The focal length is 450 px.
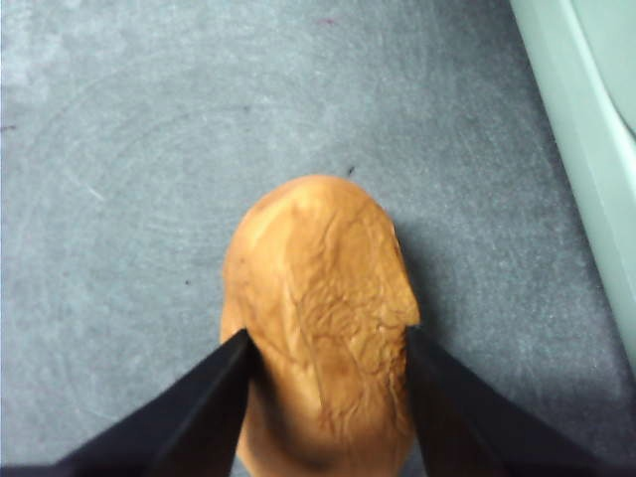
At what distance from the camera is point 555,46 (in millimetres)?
131

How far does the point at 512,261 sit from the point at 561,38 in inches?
2.87

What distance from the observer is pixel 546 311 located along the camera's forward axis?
0.507 ft

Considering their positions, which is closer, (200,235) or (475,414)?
(475,414)

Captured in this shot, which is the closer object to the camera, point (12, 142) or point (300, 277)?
point (300, 277)

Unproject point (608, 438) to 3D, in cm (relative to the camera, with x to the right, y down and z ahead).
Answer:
(9.1, 6.5, 14.3)

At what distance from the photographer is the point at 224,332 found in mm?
127

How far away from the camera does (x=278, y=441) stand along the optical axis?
0.354ft

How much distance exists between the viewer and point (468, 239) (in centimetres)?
16.3

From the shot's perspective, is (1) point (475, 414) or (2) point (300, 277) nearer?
(1) point (475, 414)

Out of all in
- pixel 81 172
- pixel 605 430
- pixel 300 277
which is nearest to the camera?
pixel 300 277

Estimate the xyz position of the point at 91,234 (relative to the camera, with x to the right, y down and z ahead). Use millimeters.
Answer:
(-90, -1, 173)

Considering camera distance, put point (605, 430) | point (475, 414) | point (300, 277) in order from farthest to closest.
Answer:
point (605, 430) → point (300, 277) → point (475, 414)

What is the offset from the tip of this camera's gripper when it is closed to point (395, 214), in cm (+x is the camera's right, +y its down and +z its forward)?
(2.5, -3.8, 4.4)

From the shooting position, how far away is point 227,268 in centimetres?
12.4

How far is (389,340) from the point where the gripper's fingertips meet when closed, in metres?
0.018

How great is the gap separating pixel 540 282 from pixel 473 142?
57mm

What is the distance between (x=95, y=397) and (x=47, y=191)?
3.28 inches

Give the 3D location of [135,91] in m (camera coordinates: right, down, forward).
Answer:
(-0.080, -0.061, 0.188)

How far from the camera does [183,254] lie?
6.65 inches

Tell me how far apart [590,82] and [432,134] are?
2.47 inches

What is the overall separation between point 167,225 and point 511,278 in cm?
12.8

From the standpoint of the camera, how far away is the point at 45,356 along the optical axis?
163 mm

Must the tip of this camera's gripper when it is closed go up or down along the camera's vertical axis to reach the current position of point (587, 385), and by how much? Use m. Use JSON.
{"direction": "down", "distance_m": 0.019}

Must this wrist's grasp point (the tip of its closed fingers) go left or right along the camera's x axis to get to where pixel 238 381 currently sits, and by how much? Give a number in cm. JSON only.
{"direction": "left", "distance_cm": 2.1}

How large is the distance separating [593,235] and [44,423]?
0.622 feet

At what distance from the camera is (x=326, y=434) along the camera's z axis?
0.101m
